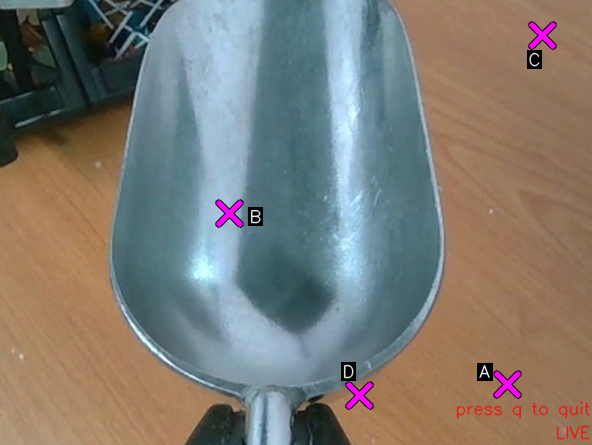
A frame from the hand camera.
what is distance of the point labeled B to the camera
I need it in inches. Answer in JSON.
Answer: {"result_in": 4.6}
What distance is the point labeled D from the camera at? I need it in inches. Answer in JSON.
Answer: {"result_in": 13.2}
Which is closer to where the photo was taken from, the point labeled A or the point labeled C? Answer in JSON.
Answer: {"result": "point labeled A"}
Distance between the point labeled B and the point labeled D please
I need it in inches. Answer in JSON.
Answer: {"result_in": 9.7}
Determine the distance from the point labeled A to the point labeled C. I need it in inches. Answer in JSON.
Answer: {"result_in": 10.5}
